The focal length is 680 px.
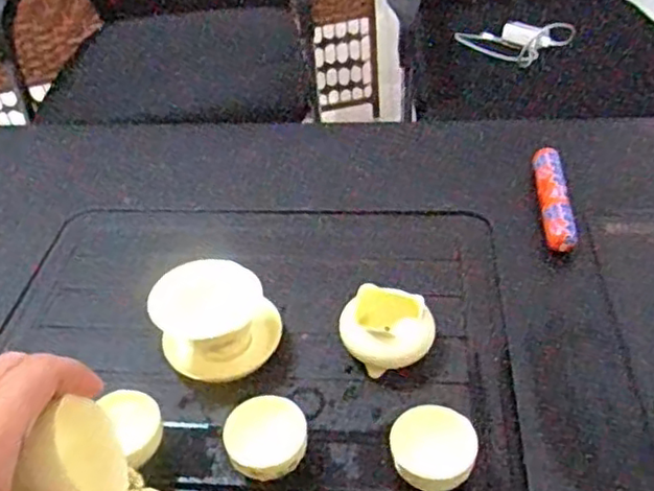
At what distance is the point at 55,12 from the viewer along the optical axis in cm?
155.3

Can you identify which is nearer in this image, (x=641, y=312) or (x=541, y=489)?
(x=541, y=489)

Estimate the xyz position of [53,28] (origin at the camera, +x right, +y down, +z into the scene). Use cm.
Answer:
(-62.9, -49.9, 156.8)

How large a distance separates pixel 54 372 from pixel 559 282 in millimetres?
487

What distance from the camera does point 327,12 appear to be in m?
1.739

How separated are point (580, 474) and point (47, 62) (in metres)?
1.506

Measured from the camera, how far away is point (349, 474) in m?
0.509

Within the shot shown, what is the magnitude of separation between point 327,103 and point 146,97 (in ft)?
2.531

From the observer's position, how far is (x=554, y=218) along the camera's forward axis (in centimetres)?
67.6

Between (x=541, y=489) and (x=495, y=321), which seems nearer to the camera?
(x=541, y=489)

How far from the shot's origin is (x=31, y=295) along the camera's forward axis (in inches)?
27.14

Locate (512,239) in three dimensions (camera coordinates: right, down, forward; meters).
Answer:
(0.191, -0.006, 0.701)

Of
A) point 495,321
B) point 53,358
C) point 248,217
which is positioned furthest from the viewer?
point 248,217

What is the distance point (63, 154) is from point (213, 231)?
0.931 ft

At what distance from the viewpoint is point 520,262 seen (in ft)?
2.209

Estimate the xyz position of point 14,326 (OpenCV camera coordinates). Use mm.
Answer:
(-303, 78, 658)

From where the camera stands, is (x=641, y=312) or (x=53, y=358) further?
(x=641, y=312)

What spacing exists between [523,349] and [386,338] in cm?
12.3

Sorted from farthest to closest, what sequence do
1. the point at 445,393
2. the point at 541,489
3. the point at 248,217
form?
1. the point at 248,217
2. the point at 445,393
3. the point at 541,489

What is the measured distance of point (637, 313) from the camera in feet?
1.982

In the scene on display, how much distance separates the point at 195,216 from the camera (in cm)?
77.1

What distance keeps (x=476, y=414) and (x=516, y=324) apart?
0.106 m

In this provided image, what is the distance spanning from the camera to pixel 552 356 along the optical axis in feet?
1.894
